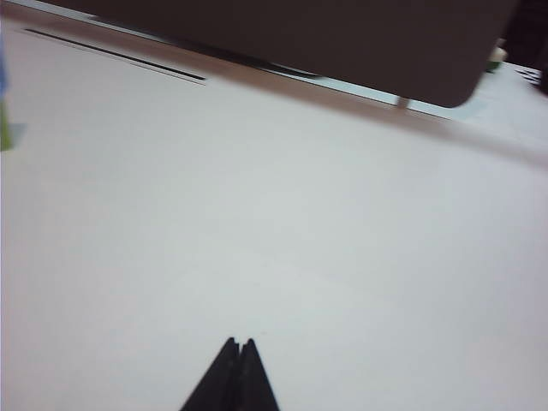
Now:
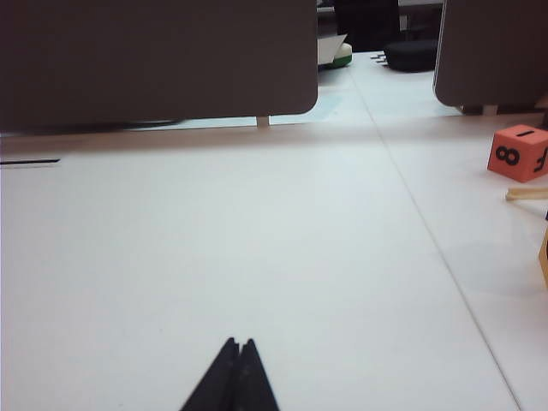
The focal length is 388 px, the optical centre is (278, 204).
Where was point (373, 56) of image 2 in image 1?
[520, 71]
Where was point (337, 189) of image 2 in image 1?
[478, 198]
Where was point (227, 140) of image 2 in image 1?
[363, 111]
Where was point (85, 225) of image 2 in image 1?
[228, 149]
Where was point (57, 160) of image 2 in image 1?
[203, 79]
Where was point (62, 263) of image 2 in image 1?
[209, 177]
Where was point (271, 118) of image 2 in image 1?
[412, 102]
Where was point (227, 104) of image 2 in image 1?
[374, 74]
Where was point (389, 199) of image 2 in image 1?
[533, 227]
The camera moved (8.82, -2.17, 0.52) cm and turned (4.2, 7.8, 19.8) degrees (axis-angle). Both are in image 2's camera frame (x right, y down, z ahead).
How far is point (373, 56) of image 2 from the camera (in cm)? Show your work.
Same point in image 1: (520, 71)
Lens distortion: small
Corrected for the turn = (520, 71) rotated by (-4.2, -7.8, -19.8) degrees = (400, 50)
Disparity in x = 400 - 373 = 27 px
Pixels from centre = 400 - 278 = 122 px
Depth = (focal length * move right - pixels from centre * move ahead) / disparity = (388 * 8.82 - 122 * 0.52) / 27 = (3422.16 - 63.44) / 27 = 3358.72 / 27 = 124.4 cm
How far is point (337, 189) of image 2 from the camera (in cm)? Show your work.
Same point in image 1: (478, 198)
Lens distortion: small
Corrected for the turn = (478, 198) rotated by (-4.2, -7.8, -19.8) degrees = (407, 171)
Disparity in x = 407 - 337 = 70 px
Pixels from centre = 407 - 278 = 129 px
Depth = (focal length * move right - pixels from centre * move ahead) / disparity = (388 * 8.82 - 129 * 0.52) / 70 = (3422.16 - 67.08) / 70 = 3355.08 / 70 = 47.9 cm
